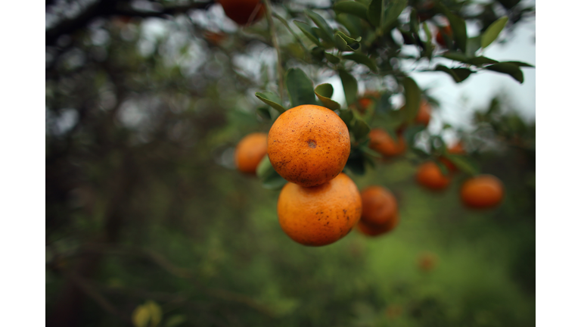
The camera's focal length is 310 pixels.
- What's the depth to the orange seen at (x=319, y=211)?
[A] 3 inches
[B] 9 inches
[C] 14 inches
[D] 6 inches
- [B] 9 inches
